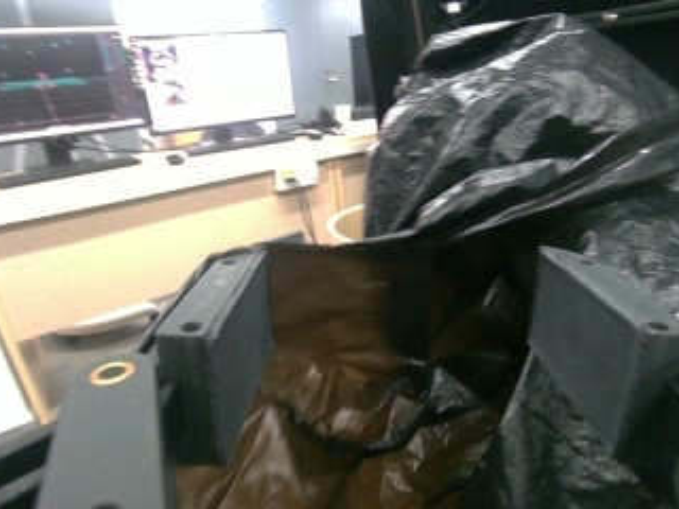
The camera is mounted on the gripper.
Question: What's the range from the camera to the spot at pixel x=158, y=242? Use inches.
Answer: 60.7

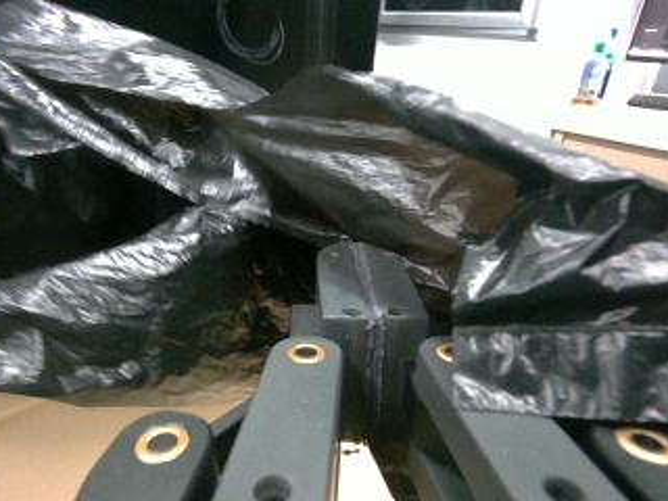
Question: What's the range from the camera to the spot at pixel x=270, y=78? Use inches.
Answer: 62.7

